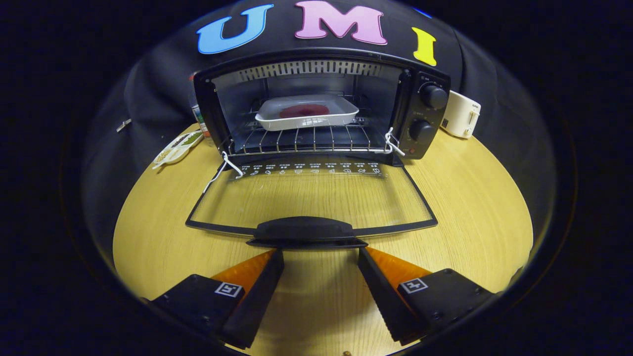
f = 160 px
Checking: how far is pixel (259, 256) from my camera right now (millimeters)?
121 mm.

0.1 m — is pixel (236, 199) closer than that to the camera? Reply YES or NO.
NO.

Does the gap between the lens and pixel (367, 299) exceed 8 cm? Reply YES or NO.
YES.

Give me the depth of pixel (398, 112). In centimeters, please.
17.5 cm.

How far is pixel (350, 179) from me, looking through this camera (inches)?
8.9 in.

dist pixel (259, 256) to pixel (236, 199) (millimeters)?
115 mm.

